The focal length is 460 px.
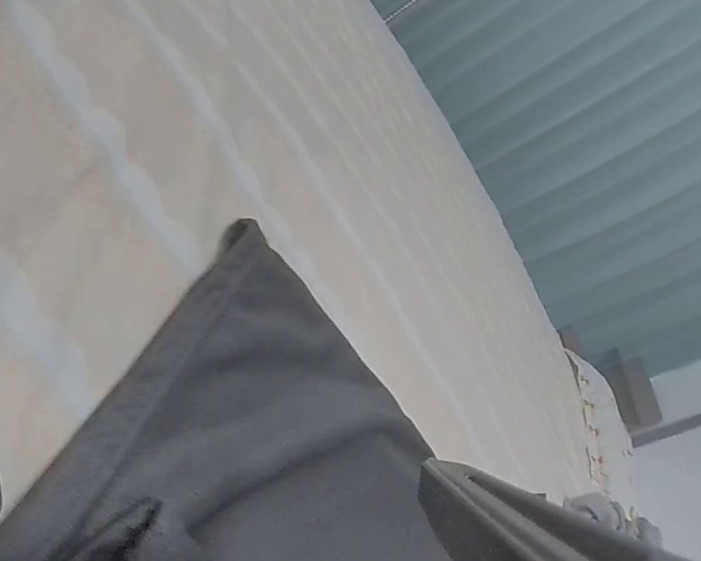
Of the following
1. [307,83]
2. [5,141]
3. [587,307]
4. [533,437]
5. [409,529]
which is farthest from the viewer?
[587,307]

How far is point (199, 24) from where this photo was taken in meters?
0.27

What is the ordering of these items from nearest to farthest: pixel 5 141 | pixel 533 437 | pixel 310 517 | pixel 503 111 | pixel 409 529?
pixel 5 141 → pixel 310 517 → pixel 409 529 → pixel 533 437 → pixel 503 111

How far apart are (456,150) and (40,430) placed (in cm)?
114.0

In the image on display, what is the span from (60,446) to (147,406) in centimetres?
3.2

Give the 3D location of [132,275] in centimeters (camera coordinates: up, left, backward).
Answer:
(0.1, 7.9, -15.5)

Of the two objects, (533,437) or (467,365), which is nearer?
(467,365)

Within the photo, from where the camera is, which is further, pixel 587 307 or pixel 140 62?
pixel 587 307

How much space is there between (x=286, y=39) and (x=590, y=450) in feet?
4.16

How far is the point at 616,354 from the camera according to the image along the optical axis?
1881mm

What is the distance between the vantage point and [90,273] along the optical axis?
0.455ft

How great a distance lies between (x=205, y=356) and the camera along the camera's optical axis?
0.536 feet

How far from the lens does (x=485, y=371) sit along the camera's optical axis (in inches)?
20.95

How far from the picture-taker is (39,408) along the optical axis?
0.354 feet

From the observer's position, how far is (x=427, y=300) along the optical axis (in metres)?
0.44

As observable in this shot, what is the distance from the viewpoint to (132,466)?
12.3 centimetres

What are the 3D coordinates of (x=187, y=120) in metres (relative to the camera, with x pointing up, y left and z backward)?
(0.083, 0.081, -0.217)

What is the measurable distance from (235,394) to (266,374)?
0.83 inches

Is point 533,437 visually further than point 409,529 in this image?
Yes

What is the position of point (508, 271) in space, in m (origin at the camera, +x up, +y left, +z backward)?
(0.018, -0.349, -1.033)

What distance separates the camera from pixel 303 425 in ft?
0.64

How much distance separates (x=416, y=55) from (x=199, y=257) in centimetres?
150.8
